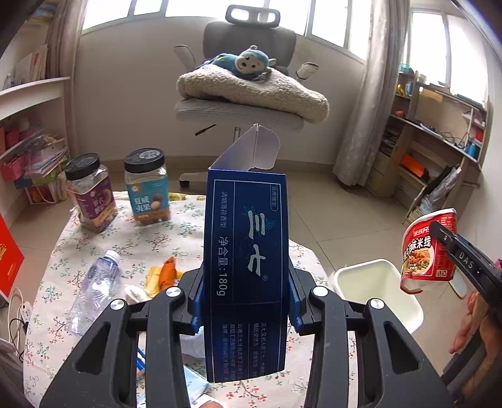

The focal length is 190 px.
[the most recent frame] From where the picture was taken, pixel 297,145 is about 1381 mm away.
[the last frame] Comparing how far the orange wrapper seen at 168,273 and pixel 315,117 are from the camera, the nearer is the orange wrapper seen at 168,273.
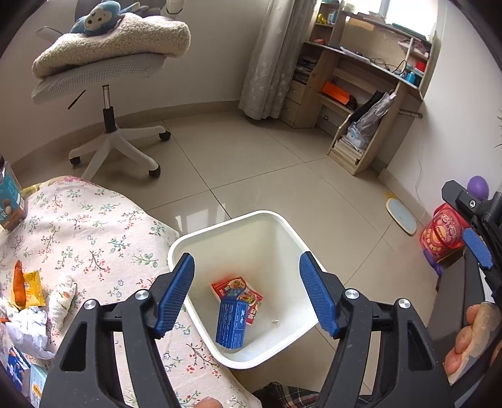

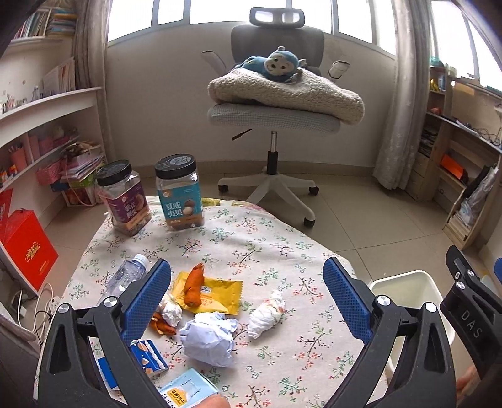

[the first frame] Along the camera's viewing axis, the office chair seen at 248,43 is 772 mm out.
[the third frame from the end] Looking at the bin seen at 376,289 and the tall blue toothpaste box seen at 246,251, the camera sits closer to the tall blue toothpaste box.
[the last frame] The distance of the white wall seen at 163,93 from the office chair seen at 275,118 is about 862 mm.
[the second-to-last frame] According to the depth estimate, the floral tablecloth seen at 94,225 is 264 mm from the camera.
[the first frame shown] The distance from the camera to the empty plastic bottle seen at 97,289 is 240 mm.
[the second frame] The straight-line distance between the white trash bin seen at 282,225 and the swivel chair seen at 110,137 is 788 mm.
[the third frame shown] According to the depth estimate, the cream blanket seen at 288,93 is 517 mm from the camera.
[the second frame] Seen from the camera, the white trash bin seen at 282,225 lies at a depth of 360 mm.
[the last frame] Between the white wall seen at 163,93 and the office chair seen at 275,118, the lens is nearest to the office chair.
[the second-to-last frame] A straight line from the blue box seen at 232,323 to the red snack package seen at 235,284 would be 122 mm long.
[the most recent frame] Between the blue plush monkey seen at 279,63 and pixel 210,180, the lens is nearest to the blue plush monkey seen at 279,63.
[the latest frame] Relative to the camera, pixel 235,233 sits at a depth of 426 mm.
